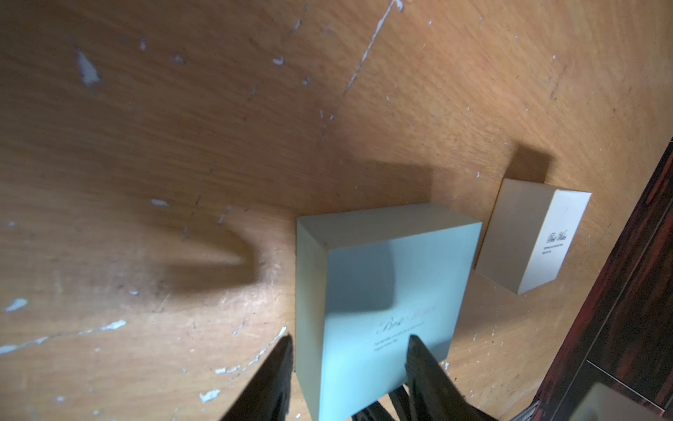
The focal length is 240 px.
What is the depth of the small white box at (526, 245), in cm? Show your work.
True span: about 8.1 cm
Edges: (512, 290), (547, 185)
Apparent span = sqrt((547 - 512)^2 + (290 - 185)^2) = 111 px
Depth = focal length * true span / apparent span = 240 * 8.1 / 111 = 17.5 cm
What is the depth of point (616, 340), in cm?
47.3
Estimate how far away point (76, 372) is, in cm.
8.8
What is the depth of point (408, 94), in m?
0.12
